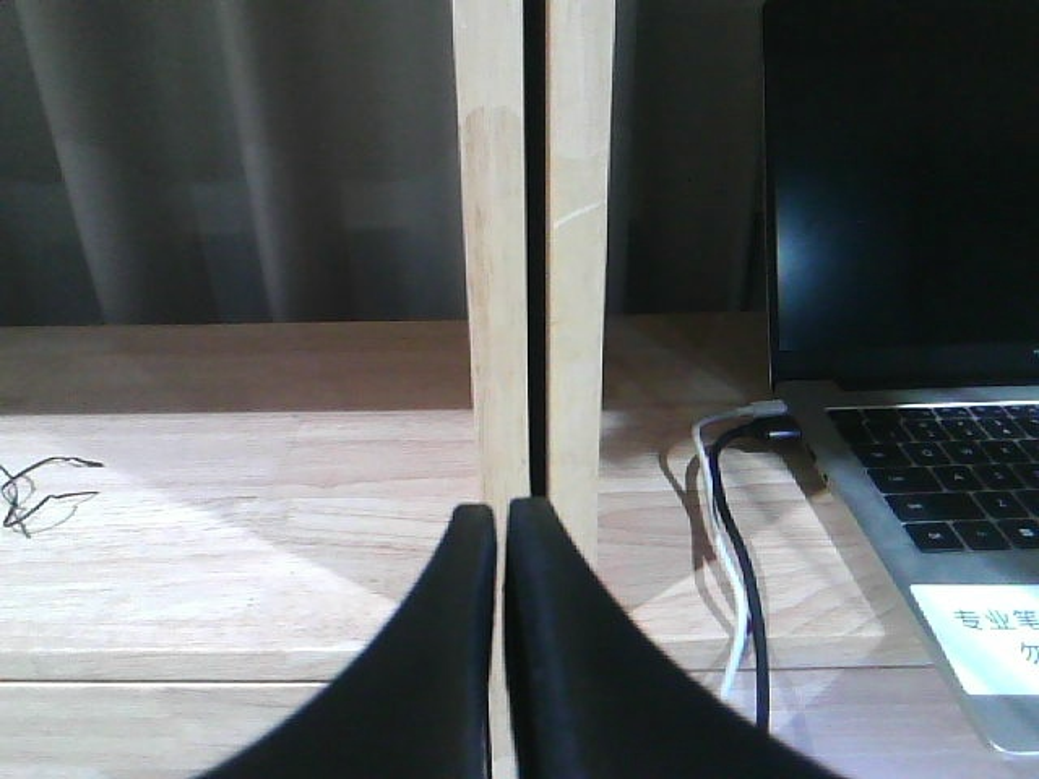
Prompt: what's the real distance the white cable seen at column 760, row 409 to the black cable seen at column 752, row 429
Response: About 1.7 centimeters.

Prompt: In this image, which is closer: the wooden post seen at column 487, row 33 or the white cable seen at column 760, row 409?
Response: The wooden post.

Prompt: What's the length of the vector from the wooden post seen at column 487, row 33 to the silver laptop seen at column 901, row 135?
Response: About 32.9 centimeters.

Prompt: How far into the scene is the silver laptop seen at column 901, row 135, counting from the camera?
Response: About 44.7 centimeters.

